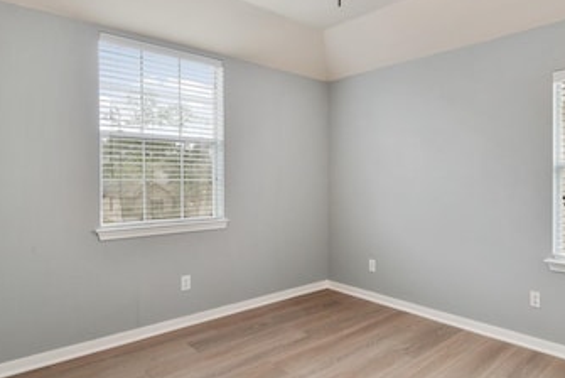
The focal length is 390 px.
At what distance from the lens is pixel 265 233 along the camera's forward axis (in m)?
4.15

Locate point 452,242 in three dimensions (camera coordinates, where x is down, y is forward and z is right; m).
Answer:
(0.47, 3.31, 1.54)

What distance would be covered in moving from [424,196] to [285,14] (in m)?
2.10

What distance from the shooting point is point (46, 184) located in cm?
303

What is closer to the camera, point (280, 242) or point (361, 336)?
point (361, 336)

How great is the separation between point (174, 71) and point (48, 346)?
2281 millimetres

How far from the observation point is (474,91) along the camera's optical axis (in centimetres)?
310

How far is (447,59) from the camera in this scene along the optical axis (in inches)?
129

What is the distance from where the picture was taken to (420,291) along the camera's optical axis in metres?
3.59

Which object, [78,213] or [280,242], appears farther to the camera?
[280,242]

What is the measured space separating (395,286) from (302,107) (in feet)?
7.07

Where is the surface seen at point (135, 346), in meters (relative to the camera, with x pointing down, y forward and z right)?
(1.20, 3.28, -1.08)

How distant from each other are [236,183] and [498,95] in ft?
8.20

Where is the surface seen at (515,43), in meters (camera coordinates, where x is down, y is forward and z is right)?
(-1.16, 2.81, 1.85)

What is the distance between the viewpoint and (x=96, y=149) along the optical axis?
319 centimetres

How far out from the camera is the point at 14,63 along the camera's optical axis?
2.89 meters

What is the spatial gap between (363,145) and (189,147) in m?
1.77

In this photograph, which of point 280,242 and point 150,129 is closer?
point 150,129

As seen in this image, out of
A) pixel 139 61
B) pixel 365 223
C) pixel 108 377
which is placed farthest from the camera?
pixel 365 223

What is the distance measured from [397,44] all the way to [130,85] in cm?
235

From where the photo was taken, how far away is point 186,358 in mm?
3014

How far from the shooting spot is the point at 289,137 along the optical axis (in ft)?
14.1

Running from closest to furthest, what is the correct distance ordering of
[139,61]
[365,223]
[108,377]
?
[108,377]
[139,61]
[365,223]
